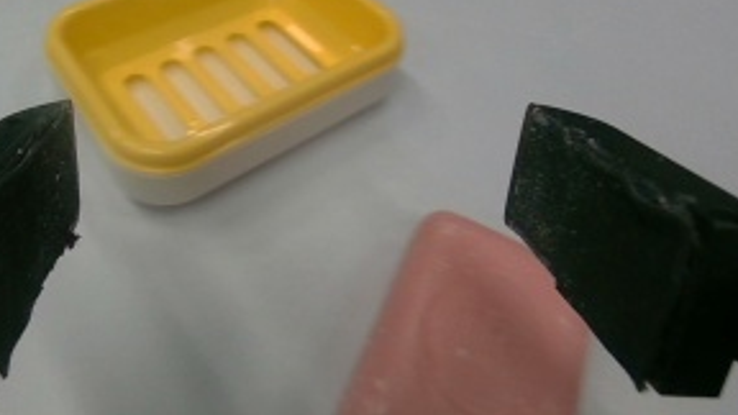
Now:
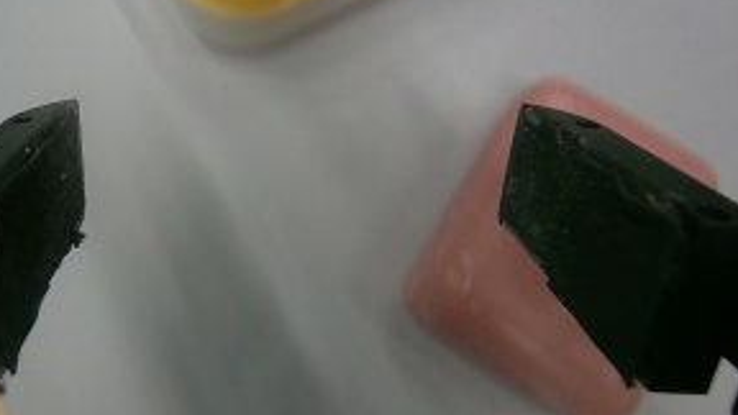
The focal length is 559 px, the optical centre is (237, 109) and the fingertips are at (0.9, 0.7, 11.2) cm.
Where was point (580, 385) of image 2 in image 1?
out of view
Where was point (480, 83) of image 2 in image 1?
[385, 221]
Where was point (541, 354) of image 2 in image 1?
out of view
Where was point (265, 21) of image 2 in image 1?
[189, 177]
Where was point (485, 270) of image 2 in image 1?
[400, 392]
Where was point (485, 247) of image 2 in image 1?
[398, 369]
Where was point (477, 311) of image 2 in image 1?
out of view
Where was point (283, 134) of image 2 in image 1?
[213, 281]
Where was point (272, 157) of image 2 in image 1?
[204, 304]
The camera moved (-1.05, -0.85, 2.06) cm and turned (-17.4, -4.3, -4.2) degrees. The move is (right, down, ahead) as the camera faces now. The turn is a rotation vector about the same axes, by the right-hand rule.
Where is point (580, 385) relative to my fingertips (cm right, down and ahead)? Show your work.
In image 1: out of view, so can't triangulate
Depth ~ 12.2 cm
Right of the camera = (x - centre x) * depth / focal length = (580 - 237) * 12.2 / 559 = 7.5 cm
Down from the camera = (y - centre y) * depth / focal length = (385 - 109) * 12.2 / 559 = 6.0 cm
From the fingertips = (right, down, depth) - fingertips = (7.5, 6.0, 12.2) - (0.9, 0.7, 11.2) = (6.6, 5.3, 1.0) cm
Would the fingertips close on that exact spot? no
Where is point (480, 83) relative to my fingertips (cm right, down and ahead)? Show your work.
In image 1: (385, 221)
Lens distortion: small
Corrected for the turn = (385, 221) rotated by (17.4, 4.3, 4.2) degrees = (426, 62)
Parallax in x = 426 - 480 = -54 px
Pixels from centre = 426 - 237 = 189 px
Depth = (focal length * move right - pixels from centre * move ahead) / parallax = (559 * (-1.05) - 189 * 2.06) / (-54) = (-586.95 - 389.34) / (-54) = -976.29 / (-54) = 18.1 cm
Right of the camera = (x - centre x) * depth / focal length = (480 - 237) * 18.1 / 559 = 7.9 cm
Down from the camera = (y - centre y) * depth / focal length = (83 - 109) * 18.1 / 559 = -0.8 cm
From the fingertips = (right, down, depth) - fingertips = (7.9, -0.8, 18.1) - (0.9, 0.7, 11.2) = (7.0, -1.5, 6.9) cm
Would the fingertips close on that exact spot? no
